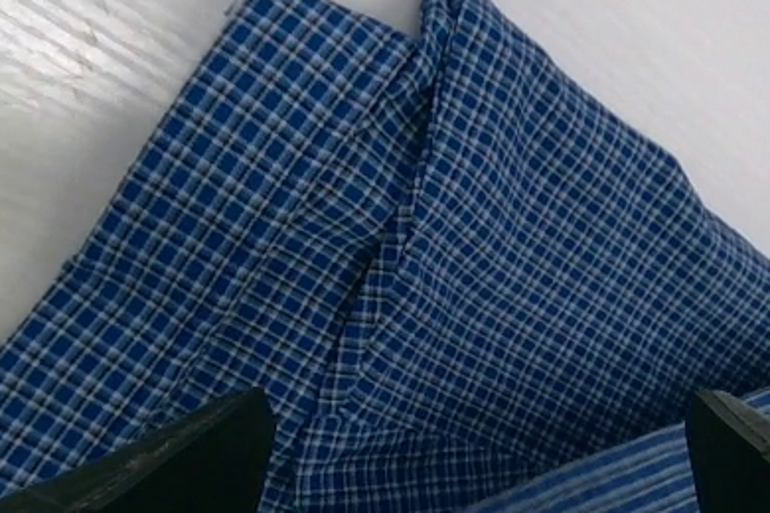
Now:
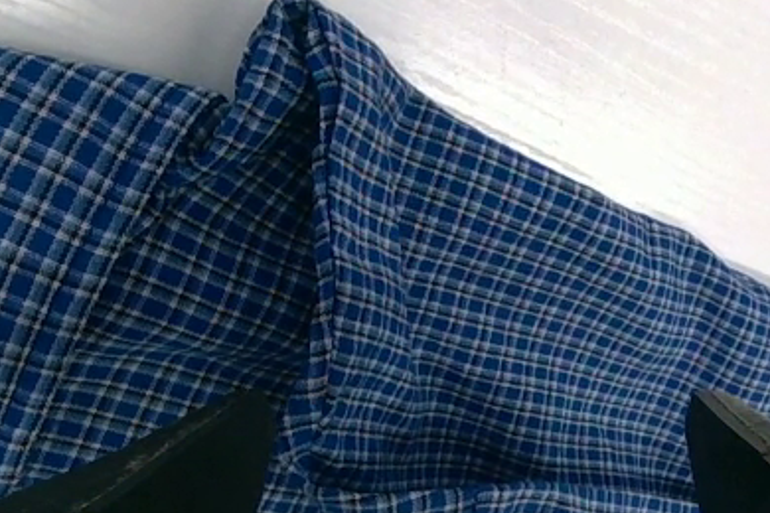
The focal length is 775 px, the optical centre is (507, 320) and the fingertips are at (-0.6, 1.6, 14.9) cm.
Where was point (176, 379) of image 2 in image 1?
[316, 310]
